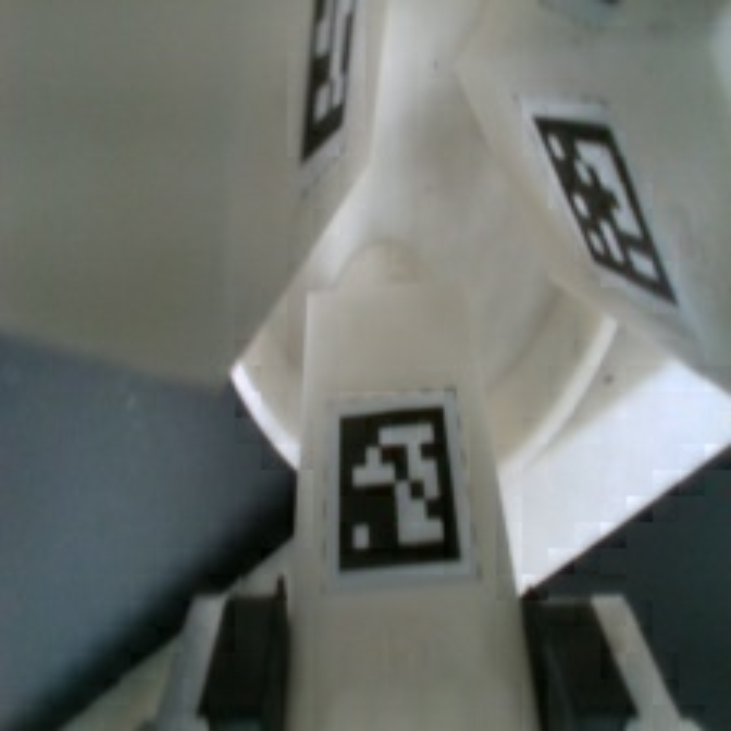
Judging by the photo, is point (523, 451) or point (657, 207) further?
point (523, 451)

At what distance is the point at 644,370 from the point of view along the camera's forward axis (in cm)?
12.6

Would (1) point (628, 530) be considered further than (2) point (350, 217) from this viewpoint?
Yes

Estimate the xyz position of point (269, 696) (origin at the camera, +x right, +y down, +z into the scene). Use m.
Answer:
(-0.013, 0.024, 0.064)

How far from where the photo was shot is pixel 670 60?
7.1 cm

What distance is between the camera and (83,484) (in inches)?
6.40

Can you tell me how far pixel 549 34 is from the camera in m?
0.098

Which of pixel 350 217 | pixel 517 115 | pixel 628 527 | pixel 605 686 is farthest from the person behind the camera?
pixel 628 527

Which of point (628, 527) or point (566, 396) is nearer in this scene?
point (566, 396)

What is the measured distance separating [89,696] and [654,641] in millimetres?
199

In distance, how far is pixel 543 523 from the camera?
135 millimetres

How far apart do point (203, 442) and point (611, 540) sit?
0.436 ft

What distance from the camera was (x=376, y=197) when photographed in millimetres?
143

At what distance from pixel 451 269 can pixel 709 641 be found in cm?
12.3

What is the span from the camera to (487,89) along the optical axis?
127 mm

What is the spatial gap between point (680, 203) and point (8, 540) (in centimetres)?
19.2

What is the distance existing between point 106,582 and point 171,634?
0.076 feet

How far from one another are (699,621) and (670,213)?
0.134 metres

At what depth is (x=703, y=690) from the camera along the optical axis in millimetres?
187

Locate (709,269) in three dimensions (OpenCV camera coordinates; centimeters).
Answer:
(5.1, -0.8, 7.8)

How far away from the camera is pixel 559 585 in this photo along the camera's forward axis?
174 mm

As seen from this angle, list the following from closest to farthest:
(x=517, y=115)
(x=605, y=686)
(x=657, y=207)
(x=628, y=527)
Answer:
1. (x=605, y=686)
2. (x=657, y=207)
3. (x=517, y=115)
4. (x=628, y=527)

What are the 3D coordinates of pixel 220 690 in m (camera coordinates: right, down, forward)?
(-0.019, 0.023, 0.064)
